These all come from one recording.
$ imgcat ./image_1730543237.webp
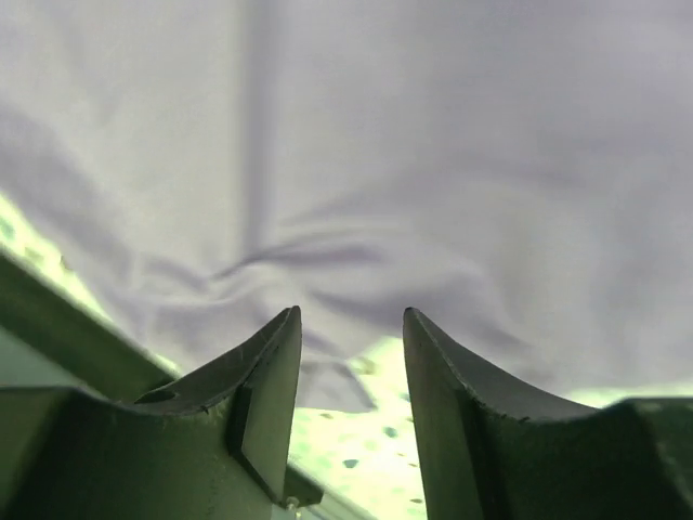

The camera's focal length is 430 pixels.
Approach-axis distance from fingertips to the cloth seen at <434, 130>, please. Something like 8.3 cm.
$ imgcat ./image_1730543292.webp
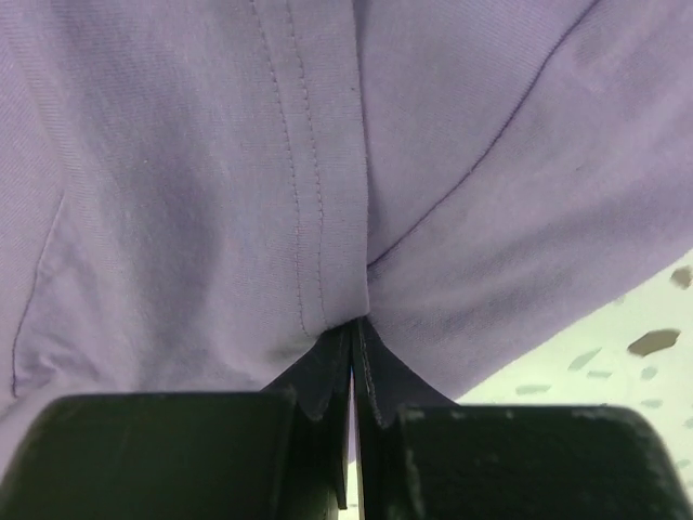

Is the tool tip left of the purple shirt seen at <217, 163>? No.
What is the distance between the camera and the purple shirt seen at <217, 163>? About 11.2 cm.
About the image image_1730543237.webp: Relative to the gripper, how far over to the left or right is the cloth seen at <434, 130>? Roughly 3.6 cm to the right.
